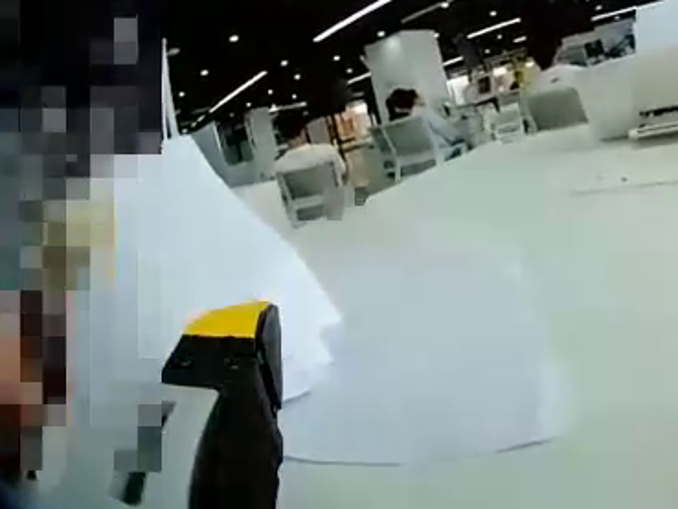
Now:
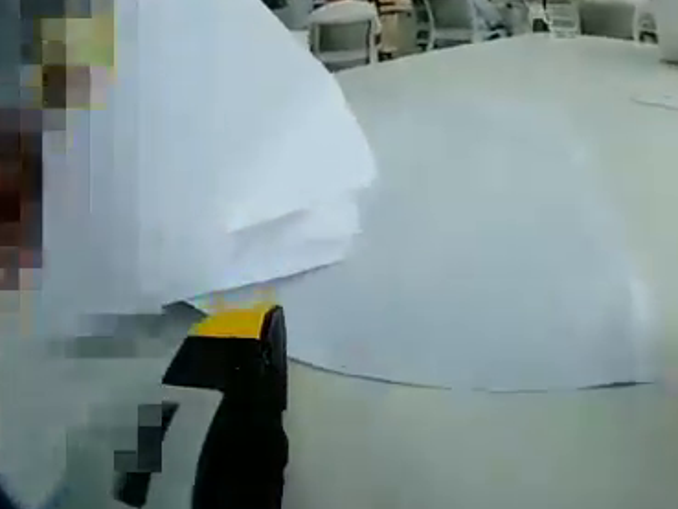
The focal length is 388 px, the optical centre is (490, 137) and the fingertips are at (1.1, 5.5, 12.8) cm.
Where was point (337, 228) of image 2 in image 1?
[312, 361]
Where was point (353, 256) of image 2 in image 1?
[329, 381]
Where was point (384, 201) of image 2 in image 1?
[351, 336]
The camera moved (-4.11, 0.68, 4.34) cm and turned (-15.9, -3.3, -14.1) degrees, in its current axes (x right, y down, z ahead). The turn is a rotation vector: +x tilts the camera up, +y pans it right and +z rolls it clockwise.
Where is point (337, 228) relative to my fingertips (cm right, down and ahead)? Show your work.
In image 1: (312, 361)
Lens distortion: too large to triangulate
Estimated depth ≈ 16.9 cm
Right of the camera ≈ -7.2 cm
Down from the camera ≈ 4.3 cm
From the fingertips = (right, down, depth) − fingertips = (-7.2, 4.3, 16.9) − (1.1, 5.5, 12.8) = (-8.3, -1.2, 4.1) cm
Between the fingers? no
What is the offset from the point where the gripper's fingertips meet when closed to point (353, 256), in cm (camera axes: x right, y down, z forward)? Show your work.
In image 1: (329, 381)
Lens distortion: too large to triangulate
Estimated depth ≈ 15.9 cm
Right of the camera ≈ -6.1 cm
Down from the camera ≈ 5.3 cm
From the fingertips = (right, down, depth) − fingertips = (-6.1, 5.3, 15.9) − (1.1, 5.5, 12.8) = (-7.2, -0.2, 3.1) cm
Between the fingers? no
